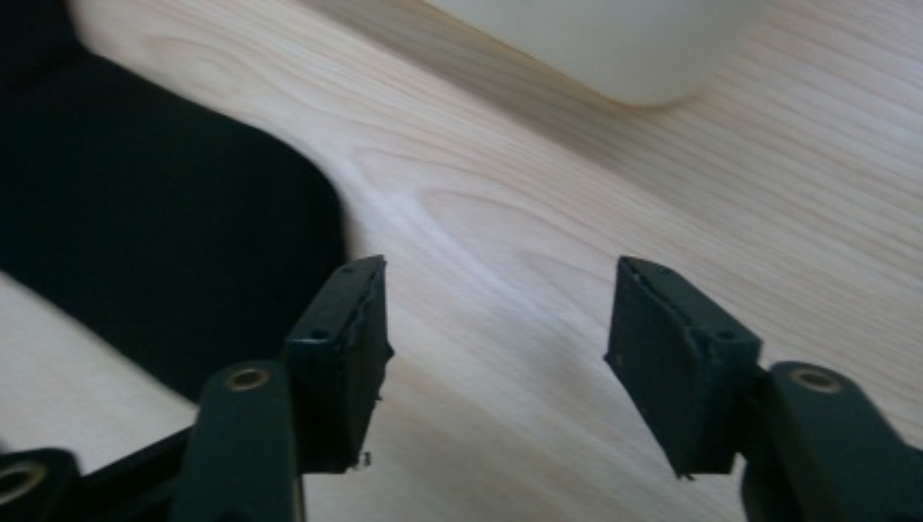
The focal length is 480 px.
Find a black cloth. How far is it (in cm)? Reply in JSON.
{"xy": [170, 222], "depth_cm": 15.5}
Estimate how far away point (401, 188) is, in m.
0.157
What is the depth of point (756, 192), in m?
0.148
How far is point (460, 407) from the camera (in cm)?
13.6
